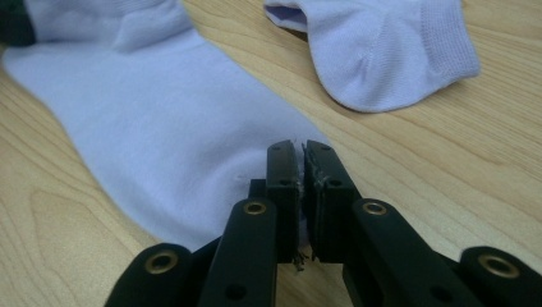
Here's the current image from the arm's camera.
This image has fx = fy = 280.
which nearer the spot at [246, 186] vs the spot at [330, 26]: the spot at [246, 186]
Euclidean the spot at [394, 160]–the spot at [246, 186]: 7 cm
depth reading for the spot at [394, 160]: 12 cm
camera depth of the spot at [373, 215]: 7 cm
lens-to-spot at [219, 85] distance: 12 cm
